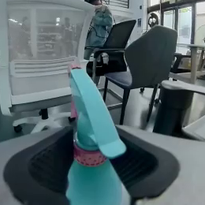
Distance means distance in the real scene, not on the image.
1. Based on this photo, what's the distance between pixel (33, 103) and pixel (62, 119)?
0.526 m.
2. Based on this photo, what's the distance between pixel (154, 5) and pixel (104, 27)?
4.402 m.
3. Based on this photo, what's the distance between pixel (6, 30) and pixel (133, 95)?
1.613 m.
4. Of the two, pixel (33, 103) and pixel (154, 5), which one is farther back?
Pixel (154, 5).
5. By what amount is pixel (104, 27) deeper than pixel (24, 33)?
1.063 m.
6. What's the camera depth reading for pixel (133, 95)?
1.697 m.
